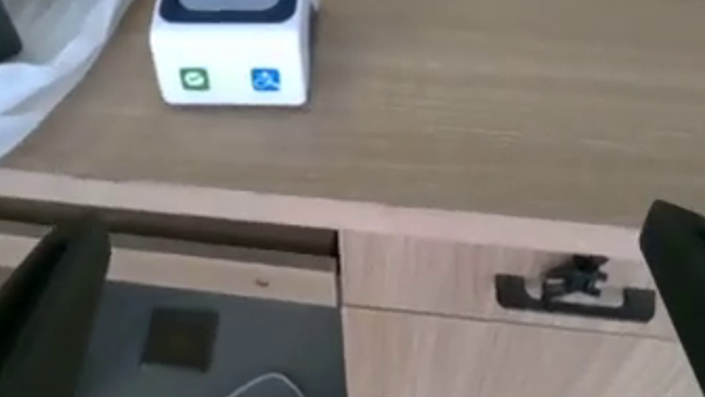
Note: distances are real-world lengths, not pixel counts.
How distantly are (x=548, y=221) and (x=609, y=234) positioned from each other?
3.5 cm

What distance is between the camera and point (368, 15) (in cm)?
51.0

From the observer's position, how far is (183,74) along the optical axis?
0.431 meters

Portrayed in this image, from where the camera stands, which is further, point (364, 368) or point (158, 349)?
point (158, 349)

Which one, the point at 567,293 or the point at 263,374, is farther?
the point at 263,374

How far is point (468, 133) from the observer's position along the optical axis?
43.5cm

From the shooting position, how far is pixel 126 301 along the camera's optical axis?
1116mm

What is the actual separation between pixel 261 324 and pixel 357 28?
685mm

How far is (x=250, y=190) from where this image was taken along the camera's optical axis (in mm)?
405

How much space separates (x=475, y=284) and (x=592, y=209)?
95 millimetres

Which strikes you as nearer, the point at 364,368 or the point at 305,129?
the point at 305,129

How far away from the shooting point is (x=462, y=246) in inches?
16.74

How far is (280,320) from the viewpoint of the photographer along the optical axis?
1099 millimetres

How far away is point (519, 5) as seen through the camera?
518 millimetres

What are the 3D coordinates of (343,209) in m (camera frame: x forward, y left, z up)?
(0.403, 0.006, -0.007)

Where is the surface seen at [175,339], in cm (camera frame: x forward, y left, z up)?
(106.6, 28.5, -22.5)

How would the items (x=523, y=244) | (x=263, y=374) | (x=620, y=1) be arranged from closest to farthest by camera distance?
(x=523, y=244) → (x=620, y=1) → (x=263, y=374)

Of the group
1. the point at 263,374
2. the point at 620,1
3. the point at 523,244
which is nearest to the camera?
the point at 523,244

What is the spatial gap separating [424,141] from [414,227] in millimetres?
60

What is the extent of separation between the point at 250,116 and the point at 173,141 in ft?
0.173

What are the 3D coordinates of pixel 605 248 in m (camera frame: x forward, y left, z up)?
(0.394, -0.143, -0.029)

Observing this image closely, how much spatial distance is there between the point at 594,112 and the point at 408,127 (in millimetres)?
119

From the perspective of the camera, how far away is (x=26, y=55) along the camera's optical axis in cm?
46.9
